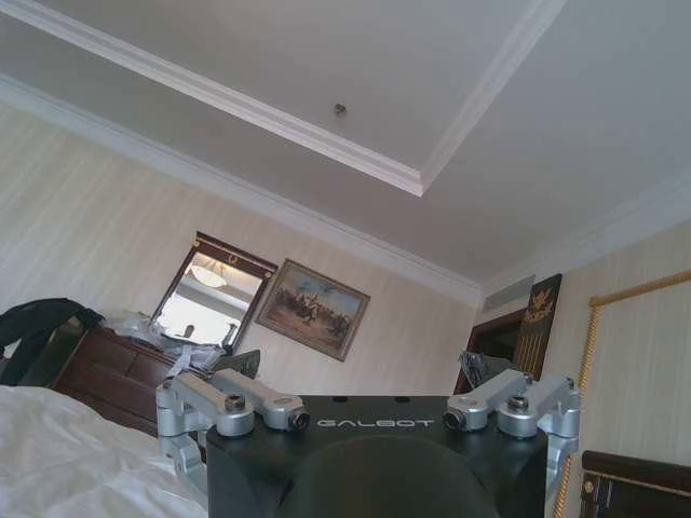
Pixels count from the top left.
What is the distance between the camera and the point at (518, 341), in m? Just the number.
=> 2.862
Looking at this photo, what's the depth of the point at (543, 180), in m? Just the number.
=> 2.435
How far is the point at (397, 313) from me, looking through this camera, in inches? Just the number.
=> 148.3
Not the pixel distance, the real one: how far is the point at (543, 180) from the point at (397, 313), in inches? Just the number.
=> 69.1
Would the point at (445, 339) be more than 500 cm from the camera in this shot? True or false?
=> False
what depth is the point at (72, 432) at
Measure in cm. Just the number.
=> 111.8
